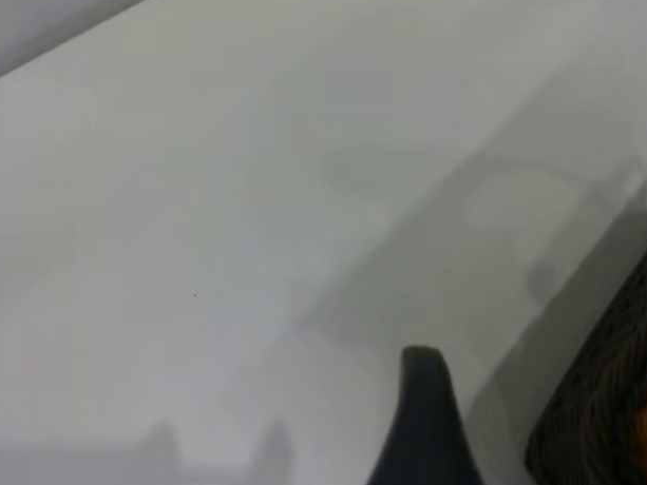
point (131, 235) z distance from camera = 351 mm
camera-to-point (217, 135) distance = 385 mm
point (360, 60) depth value = 434 mm
additional distance point (475, 226) beyond point (159, 333) = 76 mm
point (304, 27) distance from viewpoint = 430 mm
